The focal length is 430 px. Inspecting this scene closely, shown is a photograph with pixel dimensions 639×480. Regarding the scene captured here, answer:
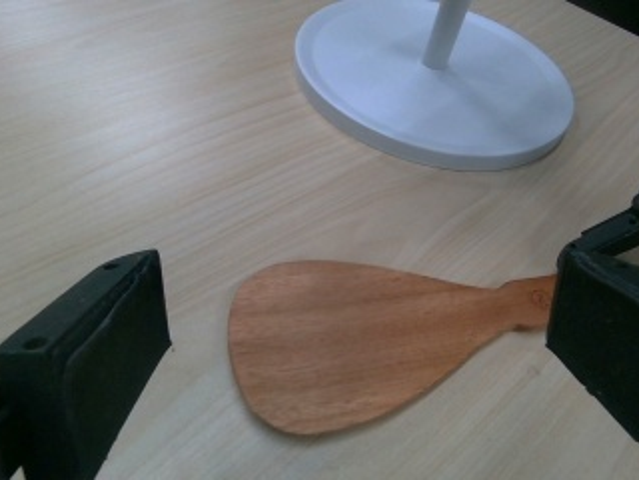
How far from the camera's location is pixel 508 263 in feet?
0.740

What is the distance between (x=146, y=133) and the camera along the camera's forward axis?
24.9 centimetres

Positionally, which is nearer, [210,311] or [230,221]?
[210,311]

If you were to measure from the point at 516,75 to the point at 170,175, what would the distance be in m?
0.261

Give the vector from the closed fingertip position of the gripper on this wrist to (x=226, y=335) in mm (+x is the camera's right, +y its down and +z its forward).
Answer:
(-48, 33, 69)

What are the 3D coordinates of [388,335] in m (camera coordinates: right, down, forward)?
(0.030, 0.041, 0.190)

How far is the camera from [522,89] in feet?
1.028

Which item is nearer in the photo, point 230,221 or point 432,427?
point 432,427

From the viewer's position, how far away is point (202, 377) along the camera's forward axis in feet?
0.555

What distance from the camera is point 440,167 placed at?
0.861 feet

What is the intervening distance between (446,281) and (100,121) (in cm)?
21.3

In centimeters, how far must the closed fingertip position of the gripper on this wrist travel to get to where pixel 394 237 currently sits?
11.8

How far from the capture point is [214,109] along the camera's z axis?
10.64 inches

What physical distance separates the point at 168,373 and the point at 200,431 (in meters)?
0.026

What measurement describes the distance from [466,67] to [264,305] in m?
0.244

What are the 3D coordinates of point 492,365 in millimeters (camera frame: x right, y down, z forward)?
(75, 54, 189)

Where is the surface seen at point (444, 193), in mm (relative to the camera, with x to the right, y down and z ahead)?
(72, -27, 251)

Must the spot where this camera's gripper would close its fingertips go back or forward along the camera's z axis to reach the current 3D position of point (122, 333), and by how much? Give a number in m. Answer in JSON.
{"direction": "back", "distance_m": 0.038}

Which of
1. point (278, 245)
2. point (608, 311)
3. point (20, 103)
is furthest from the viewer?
point (20, 103)

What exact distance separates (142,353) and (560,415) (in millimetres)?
172

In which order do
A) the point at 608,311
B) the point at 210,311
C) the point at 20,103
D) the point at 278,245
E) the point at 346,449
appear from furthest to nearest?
the point at 20,103
the point at 278,245
the point at 210,311
the point at 346,449
the point at 608,311

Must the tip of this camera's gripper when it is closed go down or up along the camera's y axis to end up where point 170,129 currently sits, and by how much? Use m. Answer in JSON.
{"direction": "up", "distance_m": 0.072}

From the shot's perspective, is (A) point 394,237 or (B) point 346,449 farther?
(A) point 394,237

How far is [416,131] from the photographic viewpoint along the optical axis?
26.6 cm

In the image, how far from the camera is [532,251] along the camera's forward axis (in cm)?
23.3

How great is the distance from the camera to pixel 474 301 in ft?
0.666

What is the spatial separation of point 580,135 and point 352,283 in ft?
0.712
